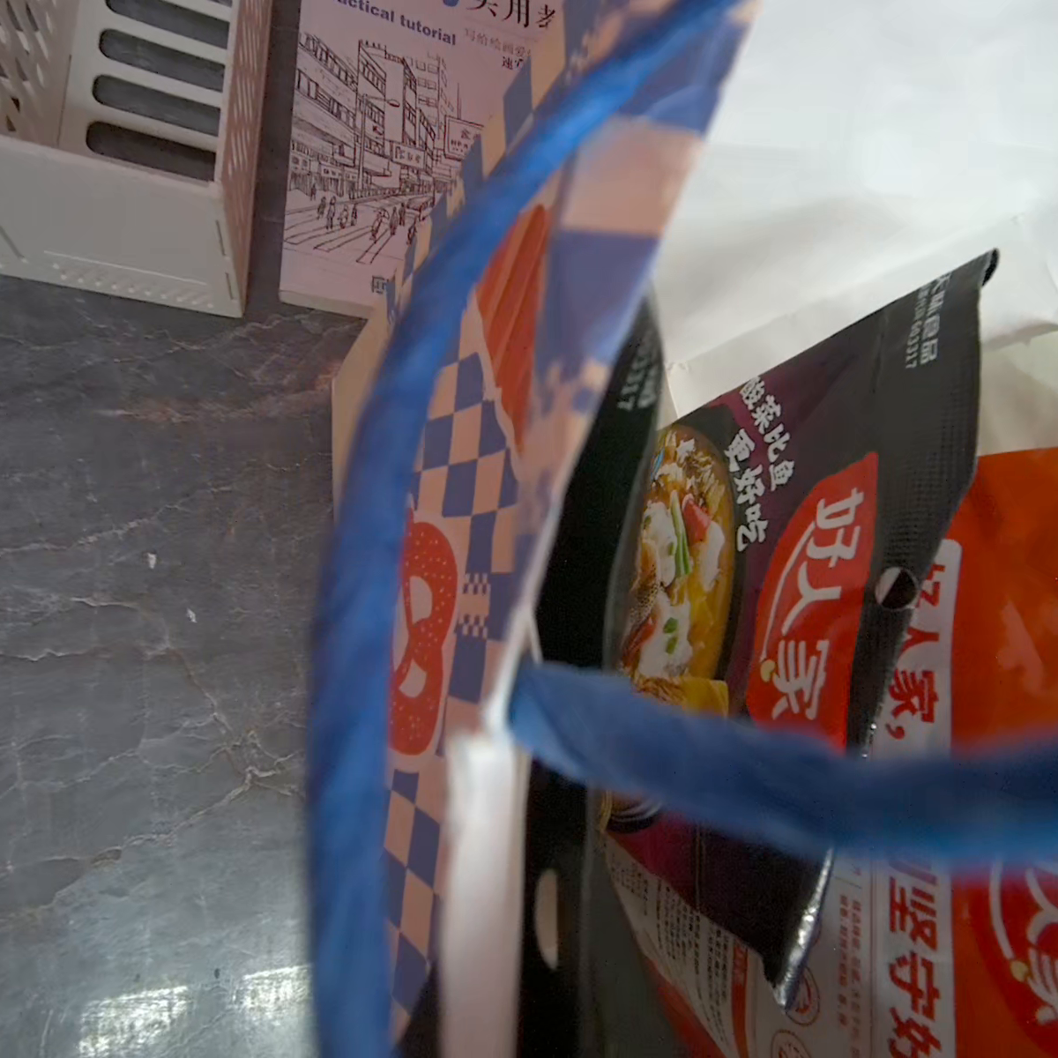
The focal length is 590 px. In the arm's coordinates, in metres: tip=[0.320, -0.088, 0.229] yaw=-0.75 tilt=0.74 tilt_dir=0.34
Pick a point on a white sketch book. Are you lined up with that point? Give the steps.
White sketch book: at (406, 68)
Going straight down, the gripper lands at: (371, 710)
Error right in the image: about 0.005 m
Error up in the image: about 0.328 m
Image right, in the arm's axes = (cos(yaw), sin(yaw)) = (cos(-0.75), sin(-0.75)) = (0.732, -0.682)
Image up, in the arm's axes = (-sin(yaw), cos(yaw)) = (0.682, 0.732)
Move = error right * image right + error up * image up = 0.005 * (0.732, -0.682) + 0.328 * (0.682, 0.732) = (0.227, 0.237) m
New position = tip + move = (0.320, -0.088) + (0.227, 0.237) = (0.547, 0.149) m
Length of the move = sqrt(0.227^2 + 0.237^2) = 0.328 m
Lined up (within 0.02 m)? 0.328 >= 0.02, so no
